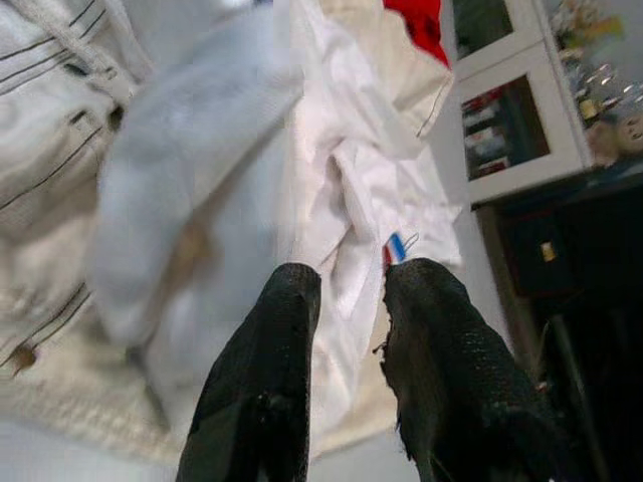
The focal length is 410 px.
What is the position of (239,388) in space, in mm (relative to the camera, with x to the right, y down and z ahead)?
(-13, 23, 62)

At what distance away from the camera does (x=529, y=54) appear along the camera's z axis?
1139 mm

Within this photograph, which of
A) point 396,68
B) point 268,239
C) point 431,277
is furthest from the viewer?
point 396,68

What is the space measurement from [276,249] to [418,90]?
41.6cm

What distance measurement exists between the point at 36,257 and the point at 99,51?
0.325 ft

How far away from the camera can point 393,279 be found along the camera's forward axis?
0.315ft

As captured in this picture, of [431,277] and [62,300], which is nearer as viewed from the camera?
[431,277]

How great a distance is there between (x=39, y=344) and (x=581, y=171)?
1.242 meters

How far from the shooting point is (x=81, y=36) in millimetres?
181

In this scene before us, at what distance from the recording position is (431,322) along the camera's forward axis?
0.071 m

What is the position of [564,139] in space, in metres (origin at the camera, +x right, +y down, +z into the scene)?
(0.656, -0.266, 1.094)

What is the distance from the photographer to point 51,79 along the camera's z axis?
0.159 m

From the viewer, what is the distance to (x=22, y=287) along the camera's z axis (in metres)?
0.147

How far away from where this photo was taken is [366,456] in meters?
0.276

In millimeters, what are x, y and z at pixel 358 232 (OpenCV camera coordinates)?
(24, -3, 267)

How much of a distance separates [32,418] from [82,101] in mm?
122

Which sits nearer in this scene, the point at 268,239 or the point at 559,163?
the point at 268,239

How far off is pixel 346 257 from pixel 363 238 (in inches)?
0.67

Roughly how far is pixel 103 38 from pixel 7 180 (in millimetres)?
88

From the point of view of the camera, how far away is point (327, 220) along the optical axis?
0.881 ft

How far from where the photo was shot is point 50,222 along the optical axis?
0.516ft

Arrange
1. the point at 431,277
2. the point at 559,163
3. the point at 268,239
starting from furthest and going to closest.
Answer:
the point at 559,163 → the point at 268,239 → the point at 431,277

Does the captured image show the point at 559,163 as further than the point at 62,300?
Yes
